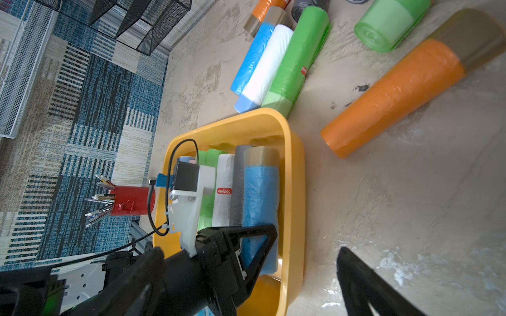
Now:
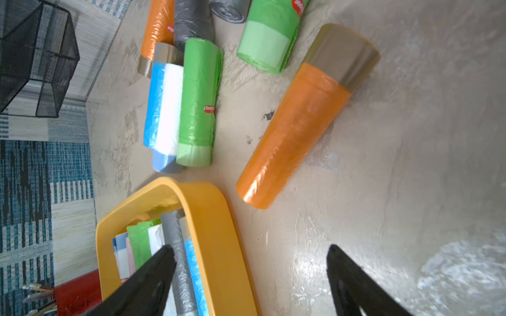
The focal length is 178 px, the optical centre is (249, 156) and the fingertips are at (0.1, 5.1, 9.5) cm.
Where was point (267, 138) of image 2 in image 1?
[364, 99]
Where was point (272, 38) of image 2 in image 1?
[399, 15]
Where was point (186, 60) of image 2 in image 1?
[299, 24]
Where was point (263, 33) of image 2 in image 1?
[392, 8]
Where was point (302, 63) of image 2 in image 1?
[426, 39]
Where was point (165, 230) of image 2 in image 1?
[236, 158]
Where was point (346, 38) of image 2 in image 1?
[483, 23]
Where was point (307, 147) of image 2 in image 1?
[401, 115]
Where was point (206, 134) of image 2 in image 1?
[294, 92]
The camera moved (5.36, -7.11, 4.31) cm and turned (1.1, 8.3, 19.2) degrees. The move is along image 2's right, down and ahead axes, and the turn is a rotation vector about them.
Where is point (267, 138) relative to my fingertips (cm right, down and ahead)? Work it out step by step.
In image 1: (364, 99)
Lens distortion: small
Corrected for the turn = (364, 99) rotated by (-1.1, -8.3, -19.2) degrees = (308, 79)
Parallax in y = 79 − 138 = -59 px
Pixels from centre = 79 − 156 = -77 px
Depth = (focal length × move down − pixels from centre × move ahead) ÷ parallax = (178 × (-7.11) − (-77) × 4.31) ÷ (-59) = (-1265.58 − (-331.87)) ÷ (-59) = -933.71 ÷ (-59) = 15.8 cm
Right of the camera = (x − centre x) × depth ÷ focal length = (267 − 249) × 15.8 ÷ 178 = 1.6 cm
Down from the camera = (y − centre y) × depth ÷ focal length = (138 − 156) × 15.8 ÷ 178 = -1.6 cm
From the fingertips = (right, down, depth) − fingertips = (1.6, -1.6, 15.8) − (0.1, 5.1, 9.5) = (1.5, -6.7, 6.3) cm
If I closed now, would that point be between the fingertips? no
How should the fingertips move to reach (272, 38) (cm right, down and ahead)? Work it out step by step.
In image 1: (399, 15)
Lens distortion: small
Corrected for the turn = (399, 15) rotated by (-1.1, -8.3, -19.2) degrees = (311, -2)
Parallax in y = -2 − 38 = -40 px
Pixels from centre = -2 − 156 = -158 px
Depth = (focal length × move down − pixels from centre × move ahead) ÷ parallax = (178 × (-7.11) − (-158) × 4.31) ÷ (-40) = (-1265.58 − (-680.98)) ÷ (-40) = -584.6 ÷ (-40) = 14.6 cm
Right of the camera ≈ 1.9 cm
Down from the camera ≈ -9.1 cm
From the fingertips = (right, down, depth) − fingertips = (1.9, -9.1, 14.6) − (0.1, 5.1, 9.5) = (1.8, -14.2, 5.1) cm
If I closed now, would that point be between the fingertips? no
